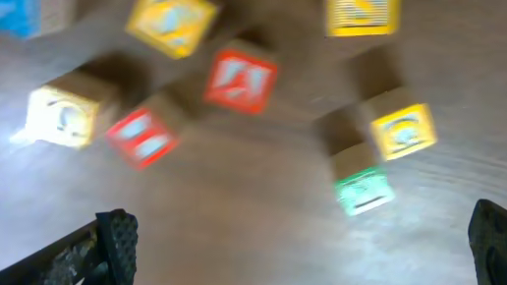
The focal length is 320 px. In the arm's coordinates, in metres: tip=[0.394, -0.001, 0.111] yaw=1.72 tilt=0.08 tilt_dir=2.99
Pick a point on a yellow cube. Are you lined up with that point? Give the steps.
Yellow cube: pixel (364, 2)
Where the gripper would land: (288, 94)
Error right in the image ~ 0.037 m
Error up in the image ~ 0.059 m
Image right, in the arm's axes = (cos(yaw), sin(yaw)) = (cos(1.72), sin(1.72)) = (-0.149, 0.989)
Image up, in the arm's axes = (-sin(yaw), cos(yaw)) = (-0.989, -0.149)
Move = error right * image right + error up * image up = 0.037 * (-0.149, 0.989) + 0.059 * (-0.989, -0.149) = (-0.064, 0.028) m
New position = tip + move = (0.394, -0.001) + (-0.064, 0.028) = (0.330, 0.027) m
Length of the move = sqrt((-0.064)**2 + 0.028**2) = 0.070 m
Lined up (within 0.02 m)? 0.070 >= 0.02, so no
